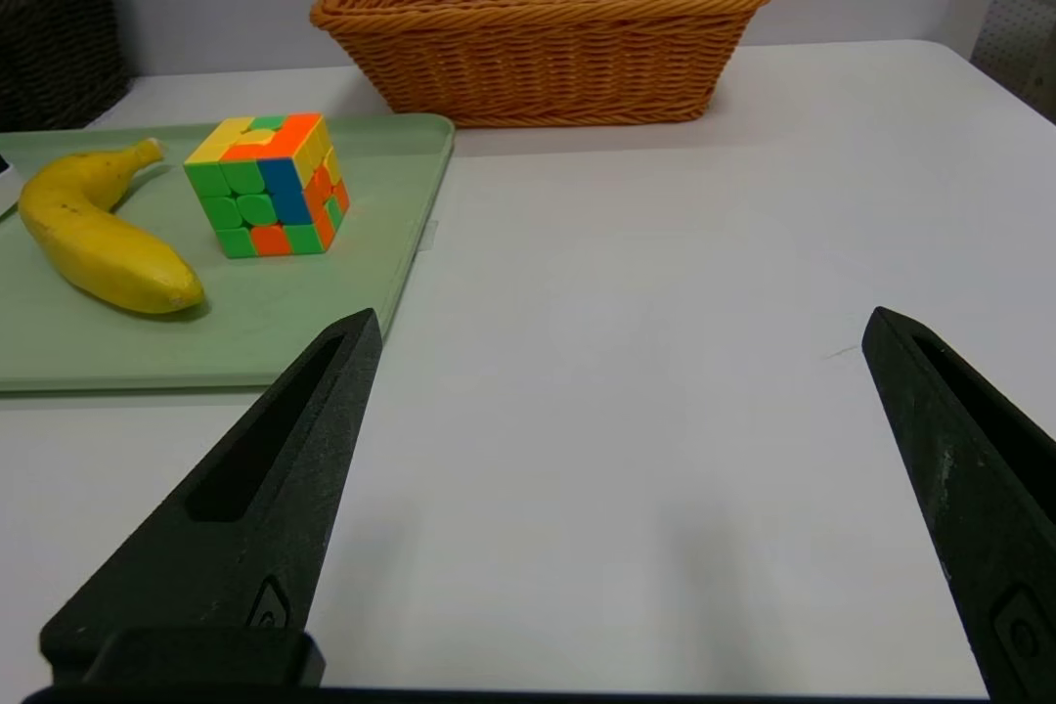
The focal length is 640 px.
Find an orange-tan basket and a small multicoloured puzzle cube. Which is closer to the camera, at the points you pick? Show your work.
Orange-tan basket: at (488, 62), depth ≈ 41.2 cm
Small multicoloured puzzle cube: at (262, 167), depth ≈ 30.3 cm
Compare the depths: 30.3 < 41.2
Closer to the camera: small multicoloured puzzle cube
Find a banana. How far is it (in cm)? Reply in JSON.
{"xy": [110, 257], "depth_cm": 28.8}
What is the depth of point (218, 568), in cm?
6.5
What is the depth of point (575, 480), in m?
0.223
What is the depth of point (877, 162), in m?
0.389
